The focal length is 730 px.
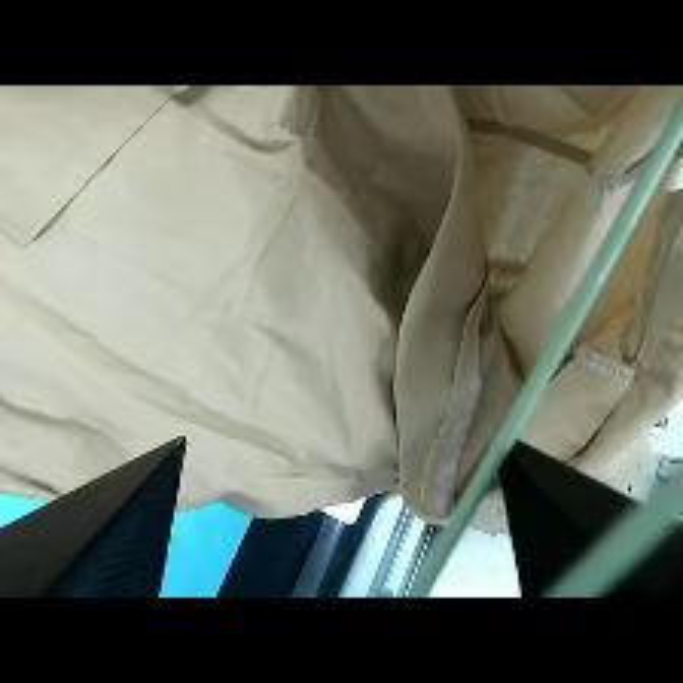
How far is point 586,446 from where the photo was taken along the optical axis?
0.39 meters

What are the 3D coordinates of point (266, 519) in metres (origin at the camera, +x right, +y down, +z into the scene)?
(-0.025, 0.080, 0.350)

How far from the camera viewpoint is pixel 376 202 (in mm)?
368

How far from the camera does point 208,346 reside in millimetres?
325

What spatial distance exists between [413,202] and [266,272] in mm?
95

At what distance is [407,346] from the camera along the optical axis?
36.5cm

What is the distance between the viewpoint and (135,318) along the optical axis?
12.31 inches

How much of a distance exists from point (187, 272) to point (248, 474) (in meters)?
0.09

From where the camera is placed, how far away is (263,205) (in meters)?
0.34

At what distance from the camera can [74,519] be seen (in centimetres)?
8.8

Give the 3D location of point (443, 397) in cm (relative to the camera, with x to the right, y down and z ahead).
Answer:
(6.4, 2.3, 37.8)

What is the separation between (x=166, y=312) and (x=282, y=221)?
69 millimetres

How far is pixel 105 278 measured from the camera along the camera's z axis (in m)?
0.31

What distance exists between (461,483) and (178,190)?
0.666 feet

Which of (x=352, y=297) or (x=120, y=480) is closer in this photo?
(x=120, y=480)

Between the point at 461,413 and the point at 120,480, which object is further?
the point at 461,413

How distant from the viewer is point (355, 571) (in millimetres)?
376

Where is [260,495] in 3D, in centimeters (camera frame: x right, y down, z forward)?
(-2.7, 6.5, 33.6)

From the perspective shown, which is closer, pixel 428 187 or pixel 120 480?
pixel 120 480

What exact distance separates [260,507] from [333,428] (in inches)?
1.97

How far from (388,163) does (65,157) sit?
15.7 cm
